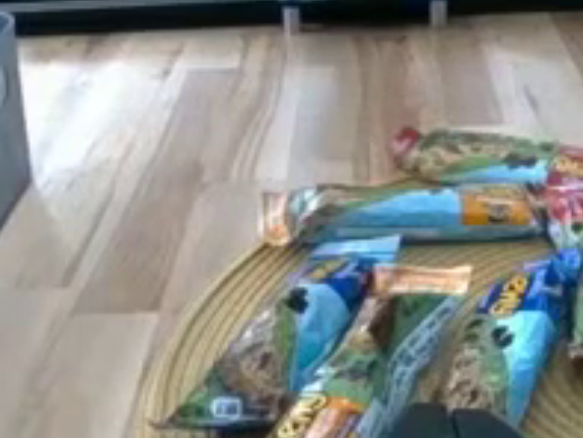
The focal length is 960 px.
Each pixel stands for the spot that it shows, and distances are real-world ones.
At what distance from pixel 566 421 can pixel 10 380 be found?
0.213 metres

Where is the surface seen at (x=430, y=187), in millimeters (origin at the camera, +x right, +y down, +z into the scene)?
(66, -14, 446)

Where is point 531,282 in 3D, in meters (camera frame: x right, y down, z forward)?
(0.093, 0.025, 0.363)

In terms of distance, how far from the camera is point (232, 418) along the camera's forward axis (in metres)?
0.324

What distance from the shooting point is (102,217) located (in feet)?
1.621

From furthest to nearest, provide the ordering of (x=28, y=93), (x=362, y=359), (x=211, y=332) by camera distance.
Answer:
(x=28, y=93), (x=211, y=332), (x=362, y=359)

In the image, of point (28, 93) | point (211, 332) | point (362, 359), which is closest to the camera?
point (362, 359)

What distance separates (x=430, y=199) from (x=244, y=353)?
0.441 feet

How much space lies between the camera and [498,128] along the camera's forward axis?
21.51 inches

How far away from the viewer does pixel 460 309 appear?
381mm

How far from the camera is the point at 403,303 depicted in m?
0.362

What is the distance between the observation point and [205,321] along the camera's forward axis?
401 millimetres

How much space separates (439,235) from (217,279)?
0.331 ft

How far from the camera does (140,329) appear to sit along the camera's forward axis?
15.90 inches

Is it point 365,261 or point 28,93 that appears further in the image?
point 28,93

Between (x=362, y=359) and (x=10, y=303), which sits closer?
(x=362, y=359)

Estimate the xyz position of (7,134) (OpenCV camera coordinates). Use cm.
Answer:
(-14.4, -4.2, 50.8)

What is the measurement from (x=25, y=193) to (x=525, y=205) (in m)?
0.265

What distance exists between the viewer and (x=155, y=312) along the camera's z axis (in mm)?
414

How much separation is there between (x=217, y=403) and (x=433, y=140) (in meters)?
0.227

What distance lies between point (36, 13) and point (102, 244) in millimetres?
358

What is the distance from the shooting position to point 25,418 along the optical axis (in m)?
0.360
